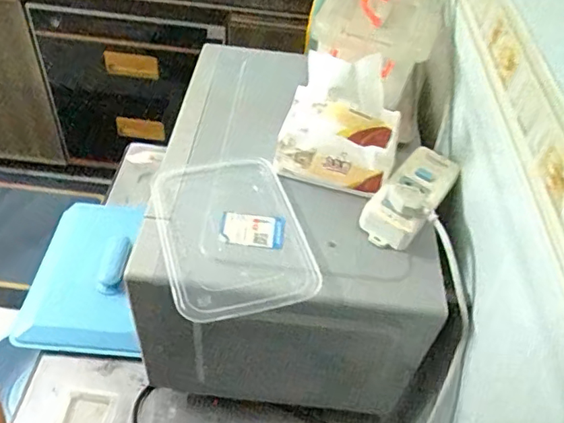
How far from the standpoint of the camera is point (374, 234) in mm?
560

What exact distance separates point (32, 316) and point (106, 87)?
42.85 inches

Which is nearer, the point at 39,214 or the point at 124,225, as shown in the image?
the point at 124,225

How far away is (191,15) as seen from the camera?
147.8 centimetres

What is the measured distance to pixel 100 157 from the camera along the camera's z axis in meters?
1.920

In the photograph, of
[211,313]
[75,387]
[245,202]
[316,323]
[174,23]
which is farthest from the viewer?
[174,23]

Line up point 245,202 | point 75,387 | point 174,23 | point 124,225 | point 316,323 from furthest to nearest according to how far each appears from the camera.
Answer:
point 174,23, point 124,225, point 75,387, point 245,202, point 316,323

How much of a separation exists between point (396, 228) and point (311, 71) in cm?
20.0

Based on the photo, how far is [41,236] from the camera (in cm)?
203.0

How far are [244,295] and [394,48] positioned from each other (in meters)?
0.335

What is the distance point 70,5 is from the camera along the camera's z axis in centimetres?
149.3

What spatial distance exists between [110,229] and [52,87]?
1073mm

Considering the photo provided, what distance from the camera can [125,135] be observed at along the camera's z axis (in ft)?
6.047

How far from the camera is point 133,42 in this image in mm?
1543

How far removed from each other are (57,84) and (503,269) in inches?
63.35

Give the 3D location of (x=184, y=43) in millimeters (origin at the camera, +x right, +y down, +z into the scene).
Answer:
(-274, -474, 1492)

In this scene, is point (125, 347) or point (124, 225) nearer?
point (125, 347)

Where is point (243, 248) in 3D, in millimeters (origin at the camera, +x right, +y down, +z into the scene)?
(-41, 40, 560)

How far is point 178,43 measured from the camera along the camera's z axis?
1499mm

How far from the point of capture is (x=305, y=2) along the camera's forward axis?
136.9 cm

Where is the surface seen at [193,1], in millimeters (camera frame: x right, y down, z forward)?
(-229, -545, 1374)

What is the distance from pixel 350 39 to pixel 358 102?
132 millimetres

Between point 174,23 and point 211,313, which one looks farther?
point 174,23
